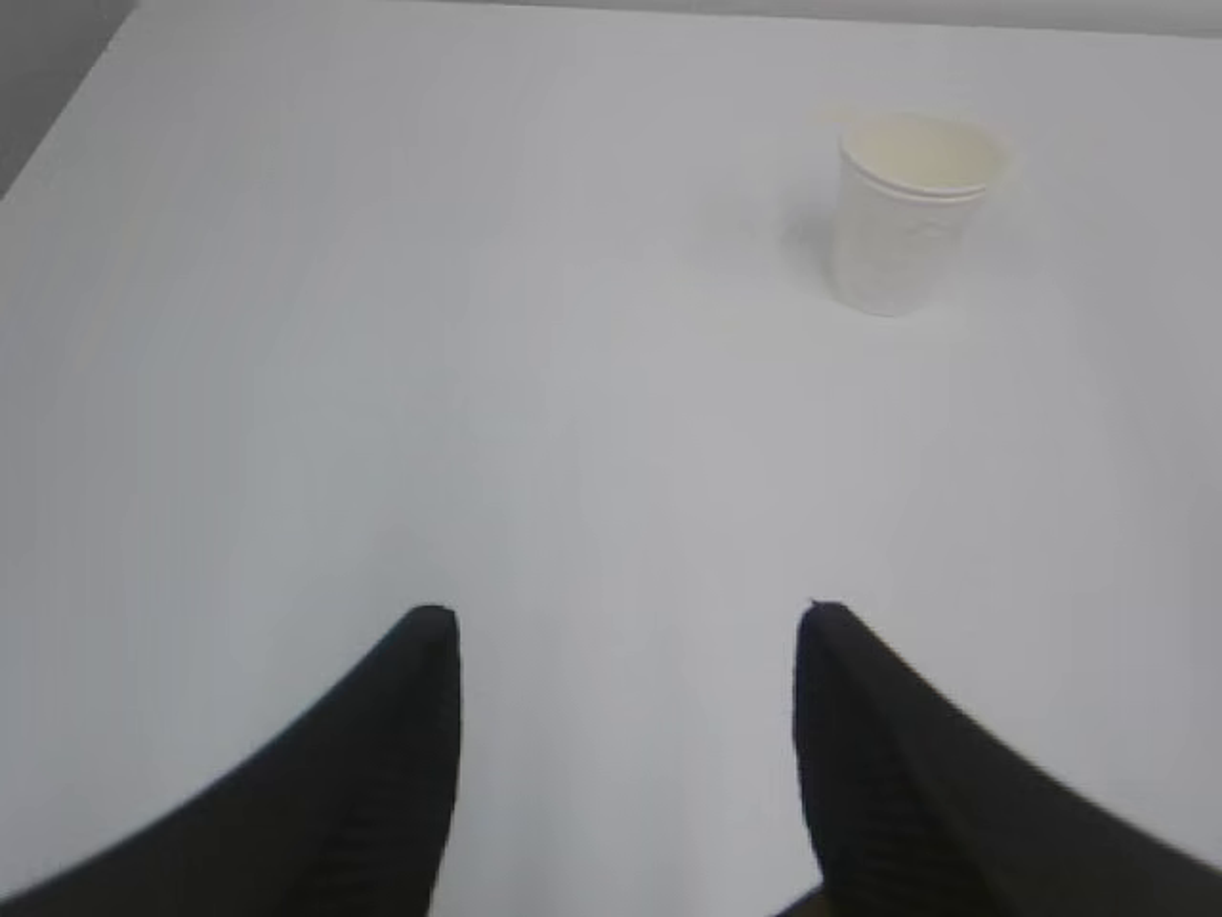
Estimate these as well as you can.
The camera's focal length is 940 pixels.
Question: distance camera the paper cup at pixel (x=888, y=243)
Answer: 45.0 centimeters.

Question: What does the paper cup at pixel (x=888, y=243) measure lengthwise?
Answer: 9.4 centimeters.

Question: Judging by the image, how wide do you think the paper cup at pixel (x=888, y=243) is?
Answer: 6.0 centimeters.

